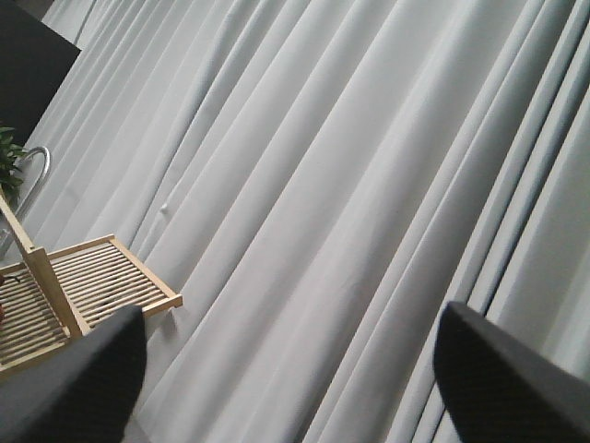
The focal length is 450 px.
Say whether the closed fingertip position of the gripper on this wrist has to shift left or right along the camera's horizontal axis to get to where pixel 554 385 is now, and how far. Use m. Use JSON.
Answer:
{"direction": "right", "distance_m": 0.043}

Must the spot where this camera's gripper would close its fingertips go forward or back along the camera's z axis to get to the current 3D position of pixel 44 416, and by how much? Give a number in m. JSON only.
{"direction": "back", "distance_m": 0.047}

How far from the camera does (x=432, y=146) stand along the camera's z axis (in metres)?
0.765

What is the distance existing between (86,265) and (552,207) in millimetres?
1108

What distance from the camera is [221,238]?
985mm

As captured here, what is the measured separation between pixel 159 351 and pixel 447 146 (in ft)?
2.423

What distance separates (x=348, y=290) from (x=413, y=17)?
1.693 ft

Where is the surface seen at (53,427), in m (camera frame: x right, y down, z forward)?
(-0.040, 0.035, 0.074)

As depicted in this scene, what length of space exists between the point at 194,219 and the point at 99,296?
28.9 cm

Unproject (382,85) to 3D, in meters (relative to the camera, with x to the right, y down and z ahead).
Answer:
(0.158, -0.239, 0.857)

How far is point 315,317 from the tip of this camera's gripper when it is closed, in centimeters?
69.3

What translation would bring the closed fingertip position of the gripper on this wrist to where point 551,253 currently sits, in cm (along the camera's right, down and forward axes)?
(32.8, 2.2, 47.4)

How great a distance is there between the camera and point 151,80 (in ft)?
4.892

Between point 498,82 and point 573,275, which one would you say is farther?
point 498,82

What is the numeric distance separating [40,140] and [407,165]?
1779 mm

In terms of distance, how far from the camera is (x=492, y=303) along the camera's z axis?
1.998 feet

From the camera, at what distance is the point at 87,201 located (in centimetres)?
148.5

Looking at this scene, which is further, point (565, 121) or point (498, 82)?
point (498, 82)

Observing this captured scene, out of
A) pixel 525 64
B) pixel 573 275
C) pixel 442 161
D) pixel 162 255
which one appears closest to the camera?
pixel 573 275

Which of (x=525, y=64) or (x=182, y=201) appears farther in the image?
(x=182, y=201)

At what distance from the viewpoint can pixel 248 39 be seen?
3.834 ft

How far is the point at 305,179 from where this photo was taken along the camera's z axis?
89.7 cm

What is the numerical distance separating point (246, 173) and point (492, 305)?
611 millimetres

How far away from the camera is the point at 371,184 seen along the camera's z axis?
79.8 centimetres

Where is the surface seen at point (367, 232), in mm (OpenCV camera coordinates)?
(119, 35, 777)

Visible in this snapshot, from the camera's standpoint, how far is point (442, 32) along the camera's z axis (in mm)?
834

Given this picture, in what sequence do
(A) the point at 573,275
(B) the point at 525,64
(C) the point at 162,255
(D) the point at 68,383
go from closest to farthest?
(D) the point at 68,383 → (A) the point at 573,275 → (B) the point at 525,64 → (C) the point at 162,255
